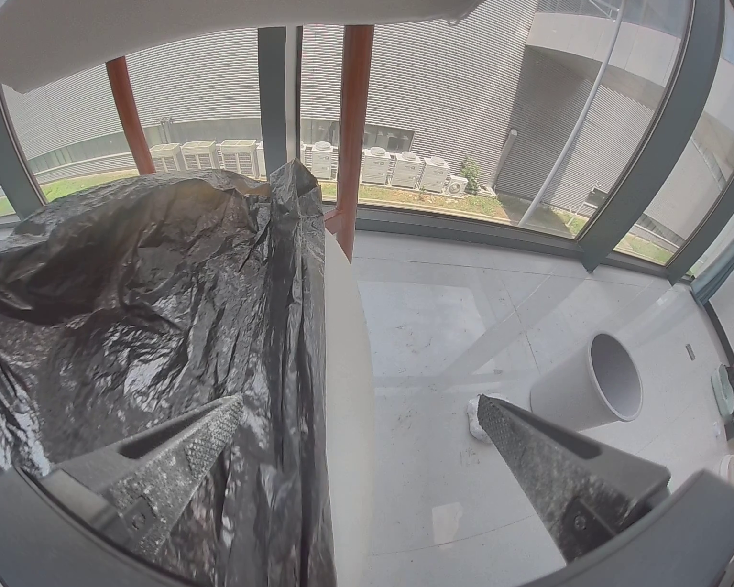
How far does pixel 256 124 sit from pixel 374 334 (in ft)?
2.312

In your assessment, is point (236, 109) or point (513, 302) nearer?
point (236, 109)

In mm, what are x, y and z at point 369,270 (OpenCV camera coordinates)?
(9, -72, 790)

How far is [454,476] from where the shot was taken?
47.7 cm

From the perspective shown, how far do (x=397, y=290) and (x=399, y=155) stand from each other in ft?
1.409

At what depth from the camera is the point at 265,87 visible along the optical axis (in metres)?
0.470

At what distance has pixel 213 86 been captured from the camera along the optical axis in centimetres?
48.6

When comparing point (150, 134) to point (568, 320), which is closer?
point (150, 134)

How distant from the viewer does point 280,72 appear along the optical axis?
44.3cm

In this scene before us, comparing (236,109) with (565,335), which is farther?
(565,335)

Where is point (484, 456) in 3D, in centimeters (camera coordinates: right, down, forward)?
(28.5, 39.2, 51.1)

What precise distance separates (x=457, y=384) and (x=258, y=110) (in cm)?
94.0

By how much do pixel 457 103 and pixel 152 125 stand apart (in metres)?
0.955

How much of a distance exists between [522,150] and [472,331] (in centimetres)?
63.6

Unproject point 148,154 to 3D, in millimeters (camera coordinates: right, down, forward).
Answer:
(-741, -470, 587)

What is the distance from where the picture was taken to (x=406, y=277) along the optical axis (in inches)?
31.47

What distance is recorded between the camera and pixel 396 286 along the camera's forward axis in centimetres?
77.0

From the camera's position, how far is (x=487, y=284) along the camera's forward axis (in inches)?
33.00

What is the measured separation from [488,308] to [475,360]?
0.205m

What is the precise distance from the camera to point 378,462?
1.567ft

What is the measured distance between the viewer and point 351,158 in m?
0.259
